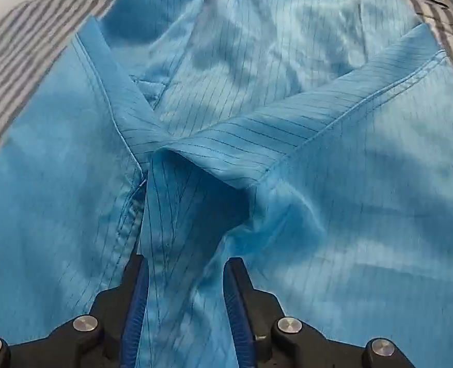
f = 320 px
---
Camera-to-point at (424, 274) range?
13.3 cm
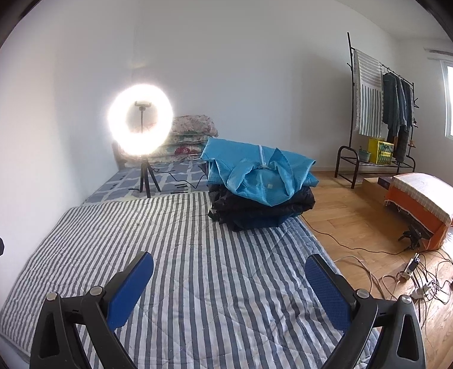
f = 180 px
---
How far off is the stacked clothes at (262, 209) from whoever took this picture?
48.9 cm
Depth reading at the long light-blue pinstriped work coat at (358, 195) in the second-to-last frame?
15.6 cm
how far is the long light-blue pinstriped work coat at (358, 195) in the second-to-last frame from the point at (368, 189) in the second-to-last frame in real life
0.7 cm
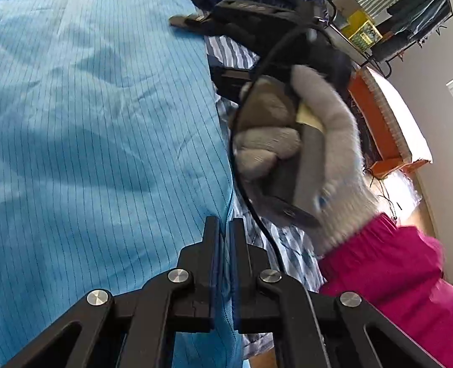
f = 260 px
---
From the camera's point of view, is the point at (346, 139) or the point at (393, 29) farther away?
The point at (393, 29)
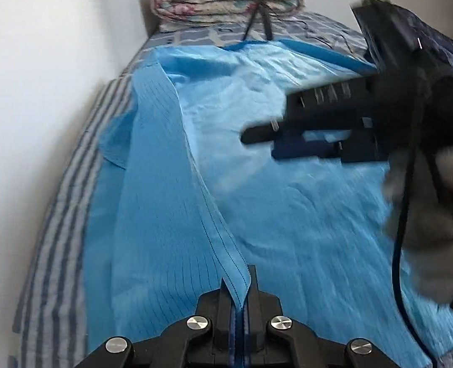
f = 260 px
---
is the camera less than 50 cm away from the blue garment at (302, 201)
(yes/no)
Yes
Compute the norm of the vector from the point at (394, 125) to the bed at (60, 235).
35.9 cm
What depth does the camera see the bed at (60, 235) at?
27.9 cm
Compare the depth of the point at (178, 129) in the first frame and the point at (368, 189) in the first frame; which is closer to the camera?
The point at (368, 189) in the first frame
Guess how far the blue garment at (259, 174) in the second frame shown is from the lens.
50.1 cm
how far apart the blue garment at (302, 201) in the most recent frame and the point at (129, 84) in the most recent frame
51.4 cm
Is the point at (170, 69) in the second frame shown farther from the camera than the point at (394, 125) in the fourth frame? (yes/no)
Yes
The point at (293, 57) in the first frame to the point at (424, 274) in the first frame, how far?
15.7 cm
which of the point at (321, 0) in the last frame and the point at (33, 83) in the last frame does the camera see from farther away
The point at (321, 0) in the last frame
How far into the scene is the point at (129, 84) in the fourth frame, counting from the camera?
57.4 cm
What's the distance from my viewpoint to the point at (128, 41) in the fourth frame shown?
79.1 cm
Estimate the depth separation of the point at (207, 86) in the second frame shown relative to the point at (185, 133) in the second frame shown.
32.4 cm
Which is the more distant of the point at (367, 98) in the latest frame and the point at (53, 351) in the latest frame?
The point at (53, 351) in the latest frame
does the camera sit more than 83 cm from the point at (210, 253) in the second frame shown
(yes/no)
No
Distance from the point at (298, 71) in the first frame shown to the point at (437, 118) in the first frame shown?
10.1 cm
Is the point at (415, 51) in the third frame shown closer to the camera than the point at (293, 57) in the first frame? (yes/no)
No
